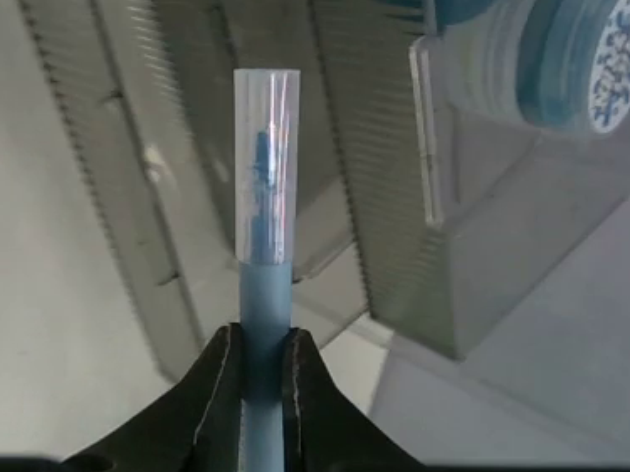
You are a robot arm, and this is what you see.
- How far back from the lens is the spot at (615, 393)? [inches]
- Close to 18.1in.
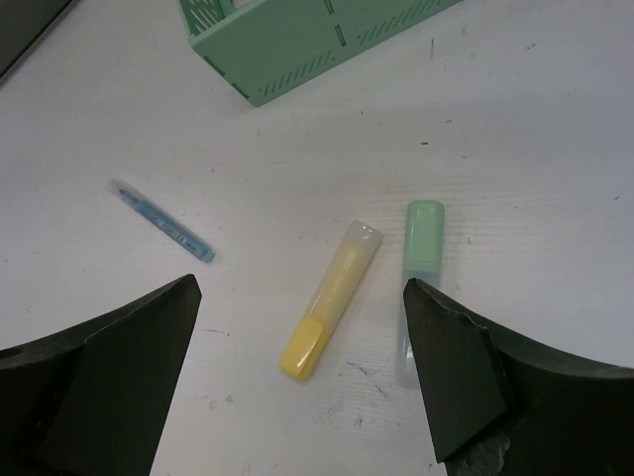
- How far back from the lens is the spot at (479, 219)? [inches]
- Close to 10.0in.
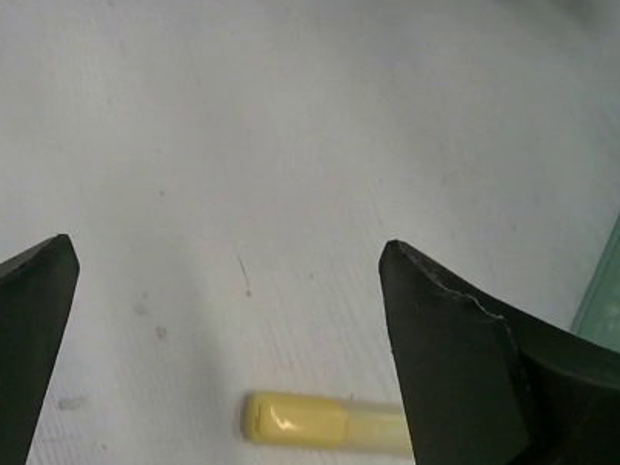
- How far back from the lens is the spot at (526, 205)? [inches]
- Close to 14.2in.
